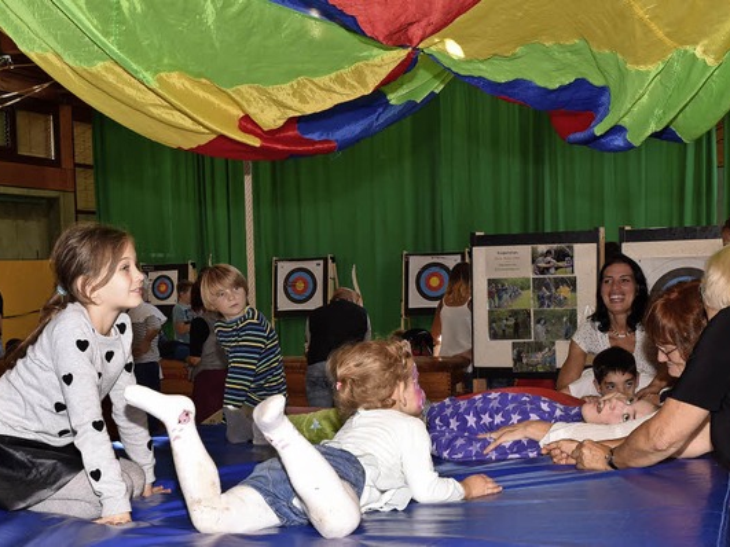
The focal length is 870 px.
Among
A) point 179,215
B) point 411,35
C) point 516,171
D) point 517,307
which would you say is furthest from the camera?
point 179,215

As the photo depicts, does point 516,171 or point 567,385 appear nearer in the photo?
point 567,385

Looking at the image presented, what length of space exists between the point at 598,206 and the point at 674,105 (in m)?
5.28

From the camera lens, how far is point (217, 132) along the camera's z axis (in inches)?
122

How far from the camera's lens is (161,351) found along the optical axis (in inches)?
329

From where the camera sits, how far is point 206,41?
2.76m

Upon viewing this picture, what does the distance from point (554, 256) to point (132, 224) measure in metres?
6.33

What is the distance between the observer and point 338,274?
941cm

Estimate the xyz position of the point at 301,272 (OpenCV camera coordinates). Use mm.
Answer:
(-678, -7, 9266)

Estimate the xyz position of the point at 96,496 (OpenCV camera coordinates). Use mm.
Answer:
(-731, 609, 2351)

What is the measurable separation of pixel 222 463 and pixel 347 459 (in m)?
0.88

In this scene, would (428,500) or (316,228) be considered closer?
(428,500)

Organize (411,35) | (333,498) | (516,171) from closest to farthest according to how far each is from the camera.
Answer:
(333,498)
(411,35)
(516,171)

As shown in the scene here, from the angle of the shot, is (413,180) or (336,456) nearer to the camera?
(336,456)

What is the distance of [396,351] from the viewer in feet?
7.75

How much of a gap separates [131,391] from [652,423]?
1274 millimetres

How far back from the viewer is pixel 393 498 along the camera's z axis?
224 centimetres

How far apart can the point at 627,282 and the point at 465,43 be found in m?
1.67

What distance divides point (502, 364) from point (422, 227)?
3458mm

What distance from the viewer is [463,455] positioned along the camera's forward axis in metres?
2.89

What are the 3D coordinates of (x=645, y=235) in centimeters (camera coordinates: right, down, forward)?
(168, -23, 520)

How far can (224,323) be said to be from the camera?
12.0 feet

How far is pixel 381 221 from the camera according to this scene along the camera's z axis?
9.17 metres
